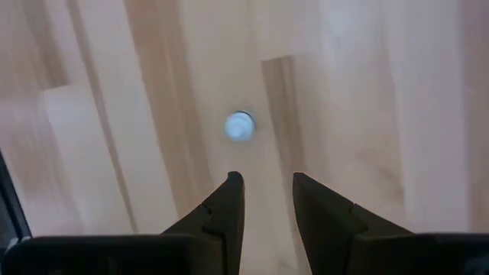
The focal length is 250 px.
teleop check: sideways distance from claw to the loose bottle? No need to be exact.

left 13 millimetres

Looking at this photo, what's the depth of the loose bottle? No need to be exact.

~150 millimetres

